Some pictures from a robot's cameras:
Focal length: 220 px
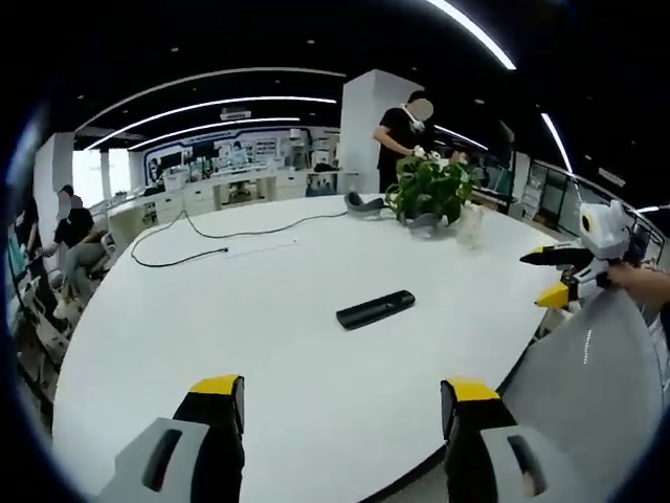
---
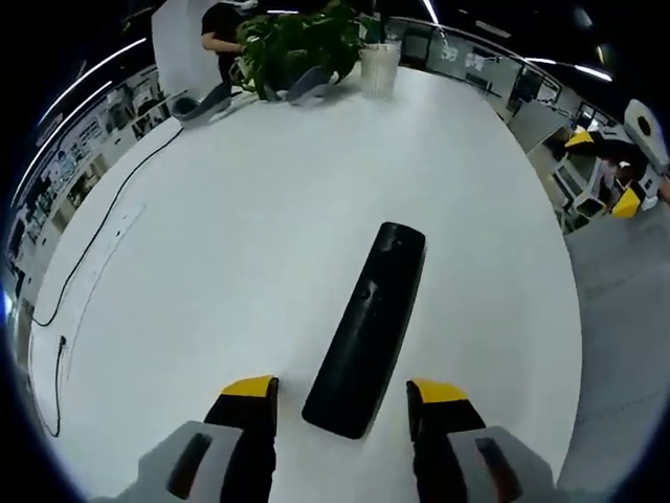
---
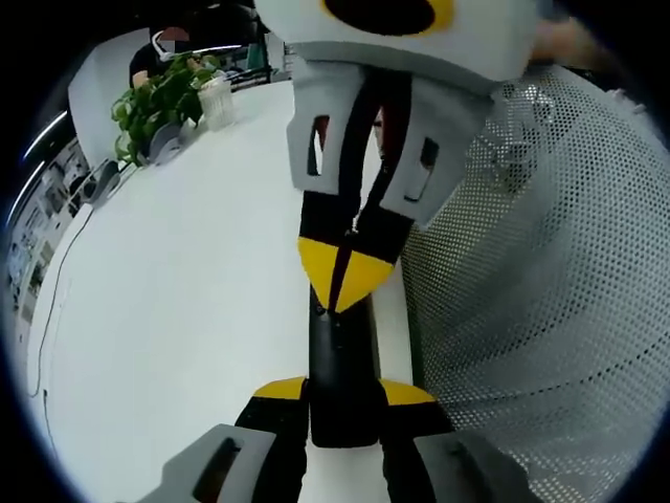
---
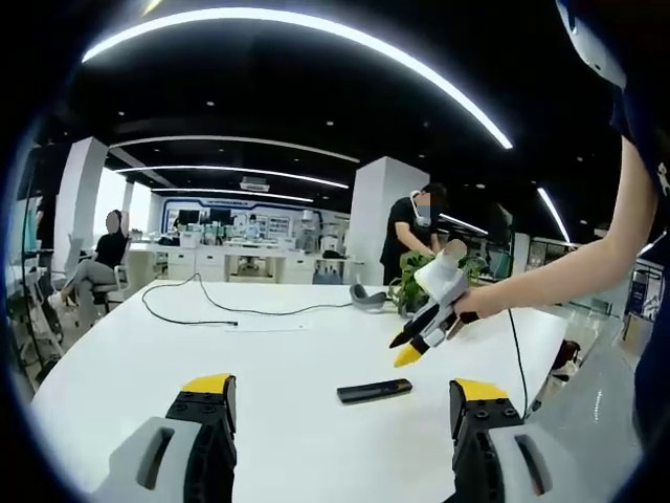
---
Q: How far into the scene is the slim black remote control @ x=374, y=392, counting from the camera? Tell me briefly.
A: The slim black remote control @ x=374, y=392 sits 36.5cm from the camera.
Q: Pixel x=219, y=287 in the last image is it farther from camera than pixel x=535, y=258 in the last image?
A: No
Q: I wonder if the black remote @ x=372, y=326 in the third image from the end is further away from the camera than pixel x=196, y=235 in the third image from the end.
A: No
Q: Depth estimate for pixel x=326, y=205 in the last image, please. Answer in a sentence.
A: Seen from the camera, pixel x=326, y=205 in the last image lies at a depth of 521.0cm.
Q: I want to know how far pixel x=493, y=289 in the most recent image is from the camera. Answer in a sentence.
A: Seen from the camera, pixel x=493, y=289 in the most recent image lies at a depth of 29.1cm.
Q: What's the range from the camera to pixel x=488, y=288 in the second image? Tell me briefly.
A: Pixel x=488, y=288 in the second image sits 15.6cm from the camera.
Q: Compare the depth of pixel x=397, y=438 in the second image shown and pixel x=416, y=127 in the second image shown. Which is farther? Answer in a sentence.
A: Out of pixel x=397, y=438 in the second image shown and pixel x=416, y=127 in the second image shown, the one further from the camera is pixel x=416, y=127 in the second image shown.
